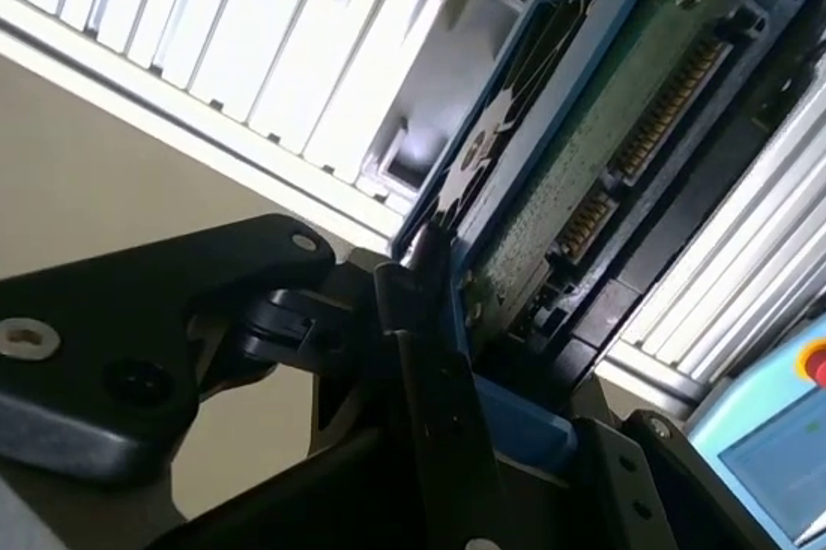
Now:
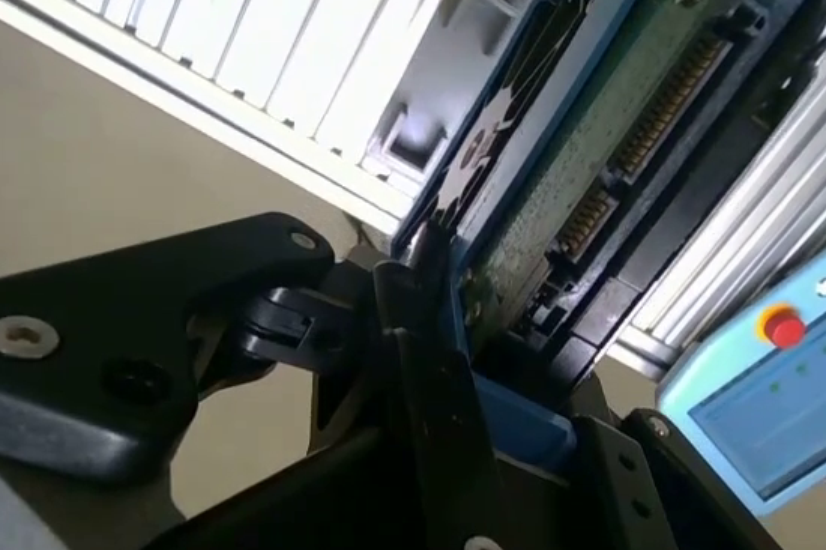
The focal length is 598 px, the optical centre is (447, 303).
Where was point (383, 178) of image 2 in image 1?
[380, 198]
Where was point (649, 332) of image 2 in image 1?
[674, 367]
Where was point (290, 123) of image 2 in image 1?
[275, 139]
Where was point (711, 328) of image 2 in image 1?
[742, 363]
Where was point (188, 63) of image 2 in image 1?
[158, 71]
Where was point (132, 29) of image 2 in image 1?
[94, 32]
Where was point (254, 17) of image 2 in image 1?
[232, 19]
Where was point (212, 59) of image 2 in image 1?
[186, 67]
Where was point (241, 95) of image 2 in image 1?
[219, 106]
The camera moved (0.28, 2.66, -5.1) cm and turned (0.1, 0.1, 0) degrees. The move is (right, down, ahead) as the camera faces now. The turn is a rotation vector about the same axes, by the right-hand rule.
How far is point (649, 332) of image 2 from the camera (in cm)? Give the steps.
In image 1: (674, 367)
Lens distortion: small
Corrected for the turn = (674, 367) rotated by (-0.1, -0.1, 0) degrees = (673, 368)
Disparity in y = 368 - 332 = 36 px
Pixels from centre = 368 - 303 = 65 px
Depth = (focal length × move down - pixels from centre × move ahead) / disparity = (598 × 2.66 - 65 × (-5.1)) / 36 = (1590.68 - (-331.5)) / 36 = 1922.18 / 36 = 53.4 cm
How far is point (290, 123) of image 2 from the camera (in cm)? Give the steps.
In image 1: (275, 139)
Lens distortion: small
Corrected for the turn = (275, 139) rotated by (-0.1, -0.1, 0) degrees = (274, 140)
Disparity in y = 140 - 123 = 17 px
Pixels from centre = 140 - 303 = -163 px
Depth = (focal length × move down - pixels from centre × move ahead) / disparity = (598 × 2.66 - (-163) × (-5.1)) / 17 = (1590.68 - 831.3) / 17 = 759.38 / 17 = 44.7 cm
